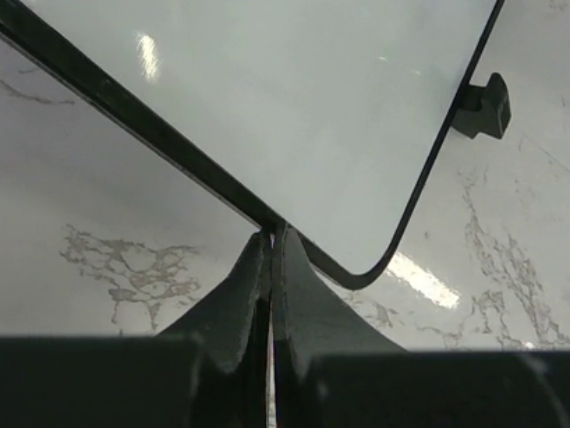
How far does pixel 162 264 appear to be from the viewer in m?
0.208

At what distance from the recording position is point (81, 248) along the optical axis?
19.9 cm

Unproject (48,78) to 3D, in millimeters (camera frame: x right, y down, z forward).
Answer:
(-87, -50, 196)

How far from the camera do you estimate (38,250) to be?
19.4 cm

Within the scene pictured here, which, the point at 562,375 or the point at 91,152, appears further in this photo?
the point at 91,152

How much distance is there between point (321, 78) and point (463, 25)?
0.099 meters

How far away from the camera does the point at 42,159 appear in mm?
195

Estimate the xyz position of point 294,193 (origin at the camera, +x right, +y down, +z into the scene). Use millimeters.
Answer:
(3, -6, 154)

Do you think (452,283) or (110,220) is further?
(452,283)

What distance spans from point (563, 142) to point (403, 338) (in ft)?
0.425

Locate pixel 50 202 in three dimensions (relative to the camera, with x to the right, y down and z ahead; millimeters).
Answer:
(-84, -4, 196)

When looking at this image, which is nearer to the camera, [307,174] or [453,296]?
[307,174]

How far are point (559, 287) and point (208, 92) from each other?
21.9cm

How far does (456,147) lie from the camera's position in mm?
252

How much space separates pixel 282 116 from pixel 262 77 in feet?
0.042

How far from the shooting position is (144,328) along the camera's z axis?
205 mm

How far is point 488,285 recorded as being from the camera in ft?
0.838

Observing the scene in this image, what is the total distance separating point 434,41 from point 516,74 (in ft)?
0.280

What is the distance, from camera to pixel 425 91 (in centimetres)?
20.5

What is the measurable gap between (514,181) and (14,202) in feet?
0.715

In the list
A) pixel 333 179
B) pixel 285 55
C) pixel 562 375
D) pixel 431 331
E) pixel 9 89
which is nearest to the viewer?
pixel 562 375

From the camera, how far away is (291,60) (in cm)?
14.1

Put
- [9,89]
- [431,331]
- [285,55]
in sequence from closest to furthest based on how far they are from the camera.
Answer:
[285,55]
[9,89]
[431,331]
